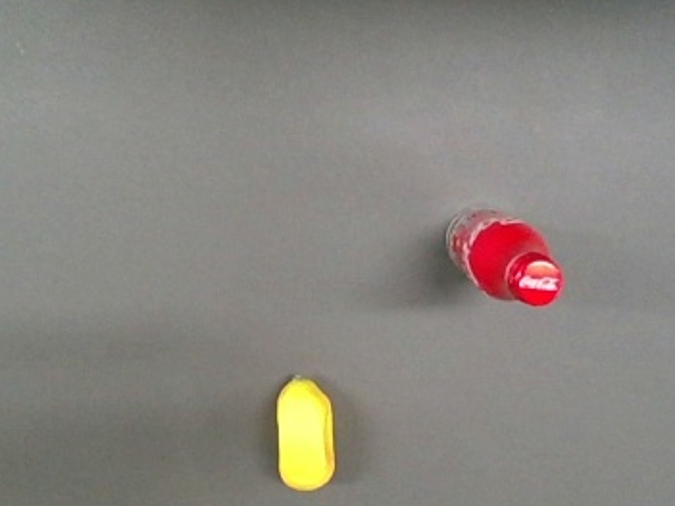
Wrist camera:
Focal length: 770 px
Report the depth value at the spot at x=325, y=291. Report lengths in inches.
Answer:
24 inches or so.
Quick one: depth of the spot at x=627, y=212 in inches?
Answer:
The depth is 23 inches.
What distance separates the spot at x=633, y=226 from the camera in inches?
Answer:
The depth is 23 inches.
